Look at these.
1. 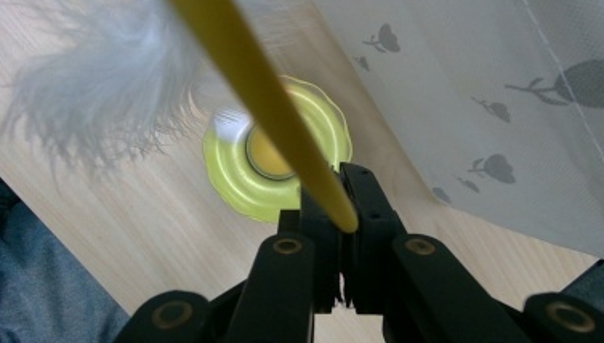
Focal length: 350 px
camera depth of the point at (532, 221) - 8.0 in
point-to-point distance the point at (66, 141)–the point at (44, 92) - 1.5 in
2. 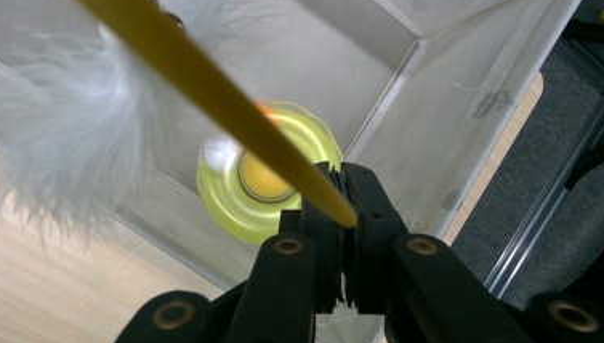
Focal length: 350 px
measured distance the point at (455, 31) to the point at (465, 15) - 0.6 in
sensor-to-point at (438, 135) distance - 9.0 in
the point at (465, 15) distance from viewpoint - 11.9 in
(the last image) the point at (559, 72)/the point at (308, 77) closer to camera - The point at (308, 77)
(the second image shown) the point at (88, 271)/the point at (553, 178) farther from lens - The point at (553, 178)
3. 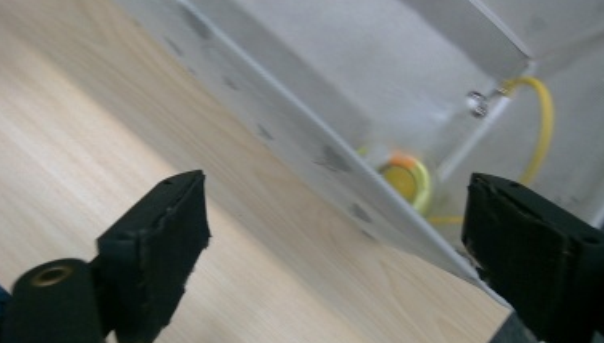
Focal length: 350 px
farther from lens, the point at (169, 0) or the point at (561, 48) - The point at (561, 48)
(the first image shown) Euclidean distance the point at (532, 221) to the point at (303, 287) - 7.7 in
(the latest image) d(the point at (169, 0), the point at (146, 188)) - 8.7 in
